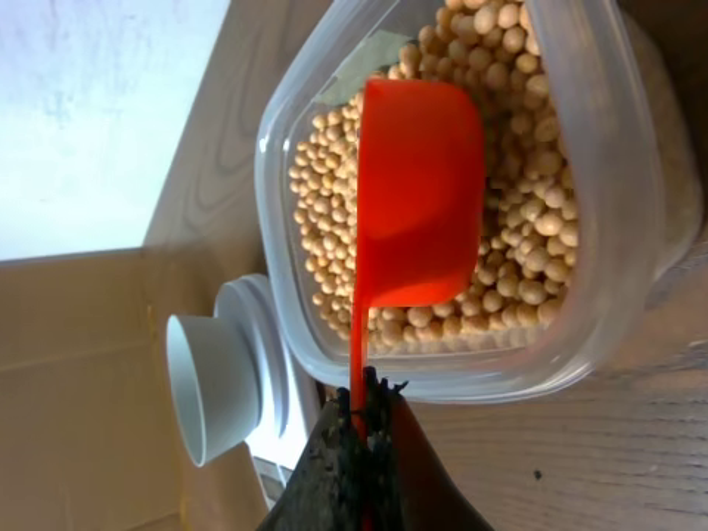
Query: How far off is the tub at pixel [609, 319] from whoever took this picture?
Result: 8.7 centimeters
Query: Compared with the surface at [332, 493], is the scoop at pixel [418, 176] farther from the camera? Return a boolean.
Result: true
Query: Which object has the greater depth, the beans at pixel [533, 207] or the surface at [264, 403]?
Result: the surface at [264, 403]
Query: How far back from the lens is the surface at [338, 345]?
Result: 19.3 centimeters
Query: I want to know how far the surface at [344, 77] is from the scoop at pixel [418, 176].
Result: 8.1 centimeters
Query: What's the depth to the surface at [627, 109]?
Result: 8.2 centimeters
